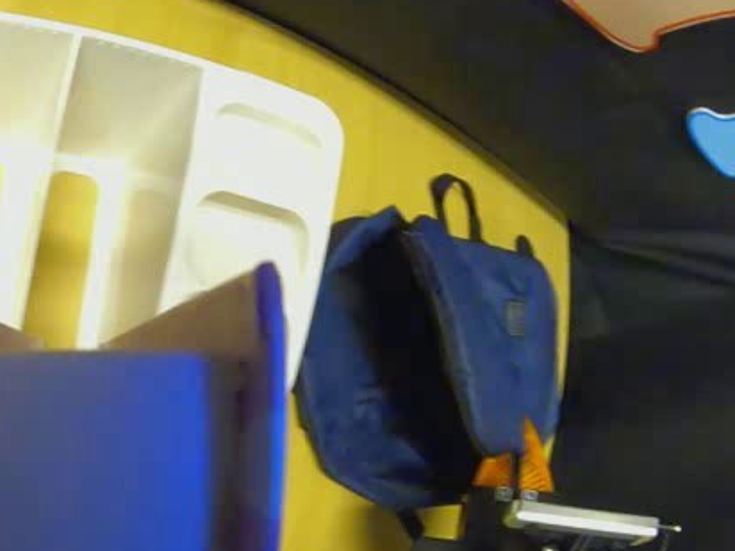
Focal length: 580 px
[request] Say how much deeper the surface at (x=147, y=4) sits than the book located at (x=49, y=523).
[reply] 19.6 inches
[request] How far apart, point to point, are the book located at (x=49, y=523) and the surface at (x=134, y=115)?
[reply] 15.8 inches
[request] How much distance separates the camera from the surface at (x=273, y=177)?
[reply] 14.2 inches
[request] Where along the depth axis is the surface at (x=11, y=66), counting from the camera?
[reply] 11.9 inches
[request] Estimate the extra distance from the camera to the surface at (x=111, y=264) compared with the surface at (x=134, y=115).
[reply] 2.8 inches
